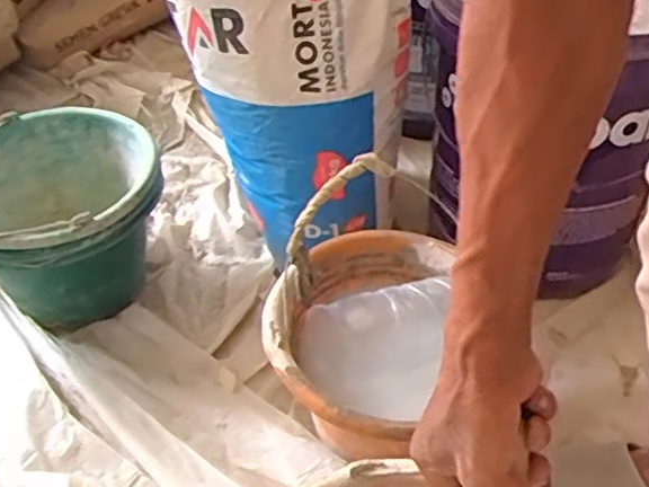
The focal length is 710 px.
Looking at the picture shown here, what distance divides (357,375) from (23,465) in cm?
36.0

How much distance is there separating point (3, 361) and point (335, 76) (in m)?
0.52

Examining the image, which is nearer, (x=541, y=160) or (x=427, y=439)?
(x=541, y=160)

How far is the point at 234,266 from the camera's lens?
984 mm

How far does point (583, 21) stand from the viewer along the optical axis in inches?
12.84

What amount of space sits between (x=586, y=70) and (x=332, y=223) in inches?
20.29

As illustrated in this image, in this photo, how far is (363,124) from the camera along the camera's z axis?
775mm

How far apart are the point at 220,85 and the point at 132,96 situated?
0.57 m

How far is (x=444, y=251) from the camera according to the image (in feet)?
2.55

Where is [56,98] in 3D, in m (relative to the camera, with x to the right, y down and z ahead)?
(-0.516, -0.279, 1.354)

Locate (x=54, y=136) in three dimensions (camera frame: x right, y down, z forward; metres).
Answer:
(-0.353, -0.139, 0.919)

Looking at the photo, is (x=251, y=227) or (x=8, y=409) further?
(x=251, y=227)

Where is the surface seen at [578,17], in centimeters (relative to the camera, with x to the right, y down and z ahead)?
(11.4, -10.1, 32.4)

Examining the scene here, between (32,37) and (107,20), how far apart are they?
167mm

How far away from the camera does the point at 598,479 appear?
2.184ft

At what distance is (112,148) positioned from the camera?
36.83 inches

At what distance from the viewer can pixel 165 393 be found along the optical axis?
813mm

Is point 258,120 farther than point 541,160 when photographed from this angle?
Yes

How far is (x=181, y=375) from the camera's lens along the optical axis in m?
0.84

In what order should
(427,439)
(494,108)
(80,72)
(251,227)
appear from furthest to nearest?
1. (80,72)
2. (251,227)
3. (427,439)
4. (494,108)

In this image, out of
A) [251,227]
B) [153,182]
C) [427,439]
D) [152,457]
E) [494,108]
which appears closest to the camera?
[494,108]

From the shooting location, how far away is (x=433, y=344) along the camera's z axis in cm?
71.7

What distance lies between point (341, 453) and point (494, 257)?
41.4 centimetres
